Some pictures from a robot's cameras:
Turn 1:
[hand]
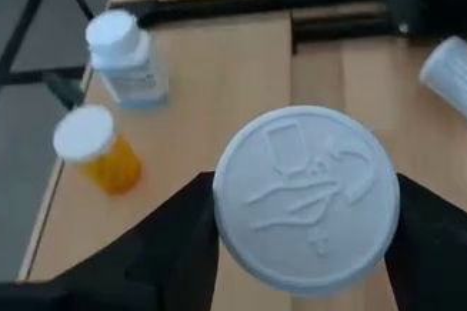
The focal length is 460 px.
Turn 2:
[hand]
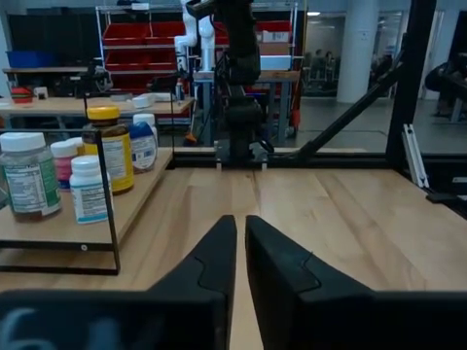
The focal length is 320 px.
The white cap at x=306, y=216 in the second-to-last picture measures 1.4 in across.
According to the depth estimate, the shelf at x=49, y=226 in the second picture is 16.1 in from the camera.
